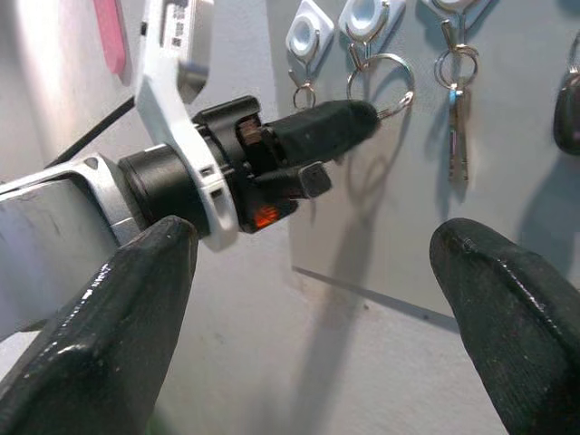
1. How far does point column 395, row 169 lie from the point of view of this shot?
Maybe 239 millimetres.
2. Check the photo: how much farther is point column 178, row 182 than point column 513, row 263?
About 86 millimetres.
3. What is the distance between the camera and point column 532, row 92?
Point column 532, row 92 sits about 170 millimetres away.
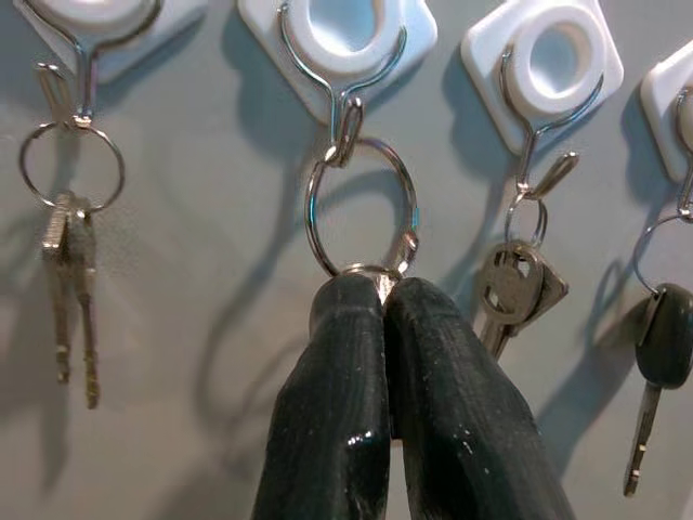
4. How far does point column 77, row 439 lie from the point of view of this shot?
Maybe 125 millimetres.
5. What is the distance between the camera and point column 53, row 393?
Point column 53, row 393 sits about 120 millimetres away.
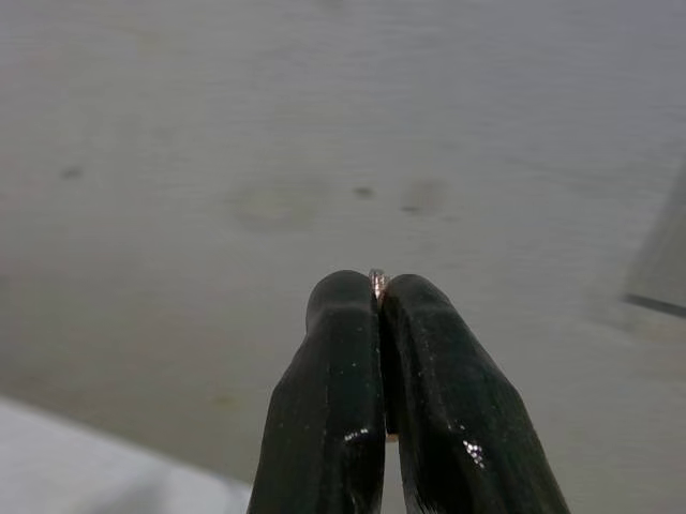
6. How far does point column 376, row 121 lie from the point of view of this shot?
Maybe 249 millimetres.
7. What is the distance between the camera and point column 313, row 66?
Point column 313, row 66 sits about 247 millimetres away.
